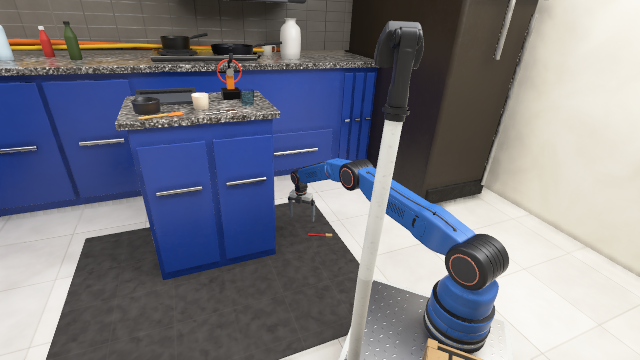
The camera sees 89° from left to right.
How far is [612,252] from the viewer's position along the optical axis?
1.964m

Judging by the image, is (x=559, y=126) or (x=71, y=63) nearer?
(x=71, y=63)

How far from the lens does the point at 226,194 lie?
5.184ft

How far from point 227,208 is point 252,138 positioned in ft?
1.248

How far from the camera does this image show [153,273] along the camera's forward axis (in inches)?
67.38

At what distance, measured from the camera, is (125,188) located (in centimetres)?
230.0

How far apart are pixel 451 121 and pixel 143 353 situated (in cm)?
210.2

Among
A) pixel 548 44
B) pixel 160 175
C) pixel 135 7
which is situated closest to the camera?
pixel 160 175

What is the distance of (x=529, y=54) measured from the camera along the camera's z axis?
7.378 feet

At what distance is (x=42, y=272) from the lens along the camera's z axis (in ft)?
5.560

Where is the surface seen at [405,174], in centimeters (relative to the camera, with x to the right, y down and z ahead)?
(66.5, -4.3, 254.0)

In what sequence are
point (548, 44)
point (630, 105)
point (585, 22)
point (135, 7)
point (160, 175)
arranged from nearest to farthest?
point (160, 175)
point (630, 105)
point (585, 22)
point (548, 44)
point (135, 7)

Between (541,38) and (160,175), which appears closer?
(160,175)

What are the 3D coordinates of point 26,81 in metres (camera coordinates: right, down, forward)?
(-1.661, -0.557, 1.847)

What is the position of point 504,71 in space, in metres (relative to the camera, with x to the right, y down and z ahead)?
(1.215, -0.715, 2.150)

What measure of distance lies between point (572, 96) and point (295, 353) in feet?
7.217

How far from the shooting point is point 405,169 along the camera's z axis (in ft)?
8.303

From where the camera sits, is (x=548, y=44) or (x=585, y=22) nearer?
(x=585, y=22)

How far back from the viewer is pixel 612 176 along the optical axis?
1.908 m

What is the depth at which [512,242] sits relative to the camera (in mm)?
2096

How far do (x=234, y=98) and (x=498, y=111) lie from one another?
1.812 m

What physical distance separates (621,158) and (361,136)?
5.636ft

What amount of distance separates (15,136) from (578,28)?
11.184ft
